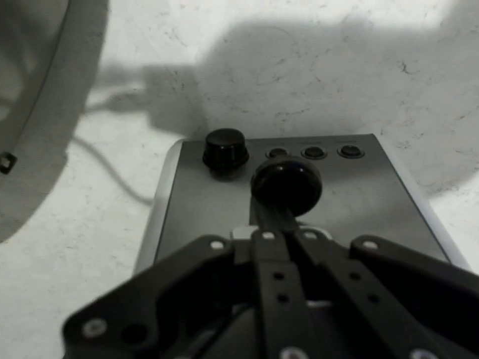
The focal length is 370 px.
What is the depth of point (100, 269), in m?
0.39
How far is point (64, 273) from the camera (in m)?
0.40
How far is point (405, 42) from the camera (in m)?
0.23
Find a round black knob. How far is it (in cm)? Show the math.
Location: (226, 155)
Edge pixels: (203, 154), (244, 144)
Apparent size = √((244 - 203)² + (154 - 144)²) = 42 px
True size ≈ 2.6 cm
Distance = focal length · true size / apparent size = 370 · 2.6 / 42 = 22.9 cm
